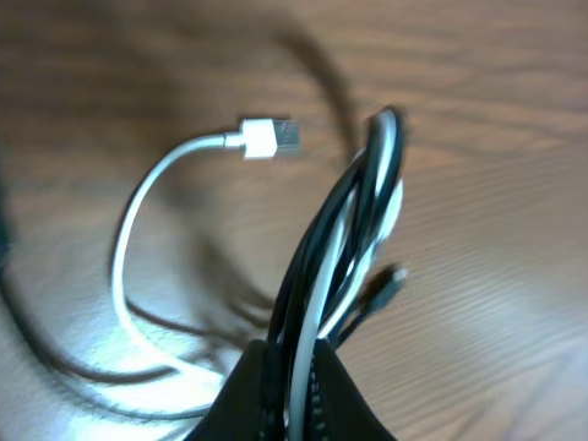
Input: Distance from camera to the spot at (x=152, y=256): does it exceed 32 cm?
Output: Nope.
